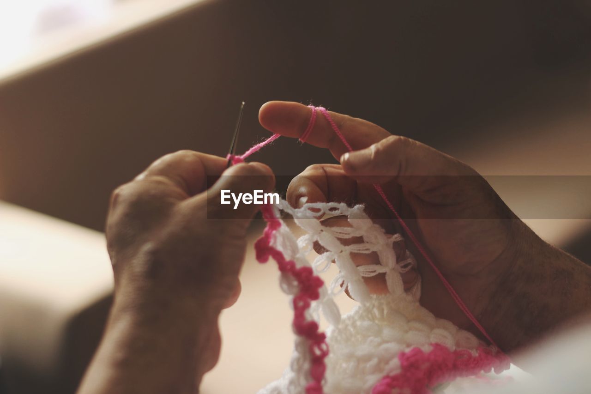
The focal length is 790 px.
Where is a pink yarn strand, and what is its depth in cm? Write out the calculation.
Location: (413, 238)
Endpoints: (319, 106), (495, 346)
Size in pixels = √((495 − 319)² + (346 − 106)²) = 298 px
Real size ≈ 18.0 cm
Depth = focal length × real size ÷ size in pixels = 790 × 18.0 ÷ 298 = 47.7 cm
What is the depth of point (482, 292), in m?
0.48
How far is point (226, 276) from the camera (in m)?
0.38
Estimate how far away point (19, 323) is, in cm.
63.6
